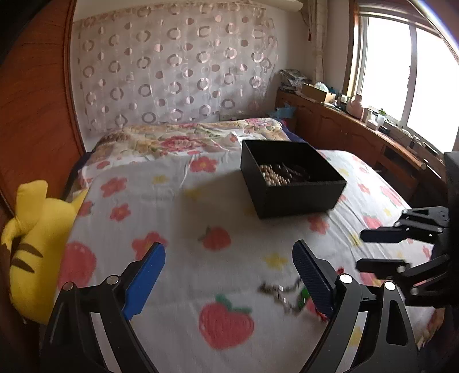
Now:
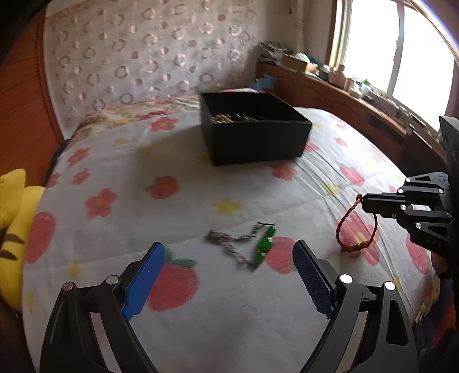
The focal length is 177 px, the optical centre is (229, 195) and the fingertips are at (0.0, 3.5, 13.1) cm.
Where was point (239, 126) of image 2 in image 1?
[290, 189]
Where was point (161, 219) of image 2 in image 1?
[218, 271]
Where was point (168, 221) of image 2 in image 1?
[224, 273]
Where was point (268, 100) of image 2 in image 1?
[304, 151]
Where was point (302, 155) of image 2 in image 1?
[333, 207]
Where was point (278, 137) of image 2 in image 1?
[318, 196]
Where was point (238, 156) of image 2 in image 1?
[282, 211]
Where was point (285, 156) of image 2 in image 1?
[320, 210]
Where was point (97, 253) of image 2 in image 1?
[154, 299]
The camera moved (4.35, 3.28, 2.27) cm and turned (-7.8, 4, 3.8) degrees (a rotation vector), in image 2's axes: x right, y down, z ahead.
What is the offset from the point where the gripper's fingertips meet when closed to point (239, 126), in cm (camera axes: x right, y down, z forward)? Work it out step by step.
Match in image 1: (290, 189)
Lens distortion: small
Corrected for the turn = (290, 189) rotated by (7.8, -4, -3.8) degrees = (276, 161)
Disparity in x = 276 - 239 = 37 px
Pixels from centre = 276 - 229 = 47 px
Depth = (focal length × move right - pixels from centre × move ahead) / disparity = (177 × 4.35 - 47 × 2.27) / 37 = (769.95 - 106.69) / 37 = 663.26 / 37 = 17.9 cm
Right of the camera ≈ 1.1 cm
Down from the camera ≈ -7.3 cm
From the fingertips = (right, down, depth) - fingertips = (1.1, -7.3, 17.9) - (0.0, 3.5, 13.1) = (1.1, -10.8, 4.8) cm
Between the fingers? no
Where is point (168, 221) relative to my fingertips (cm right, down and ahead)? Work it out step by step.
Match in image 1: (224, 273)
Lens distortion: too large to triangulate
Depth ≈ 15.4 cm
Right of the camera ≈ -5.6 cm
Down from the camera ≈ 2.4 cm
From the fingertips = (right, down, depth) - fingertips = (-5.6, 2.4, 15.4) - (0.0, 3.5, 13.1) = (-5.6, -1.1, 2.3) cm
Between the fingers? no
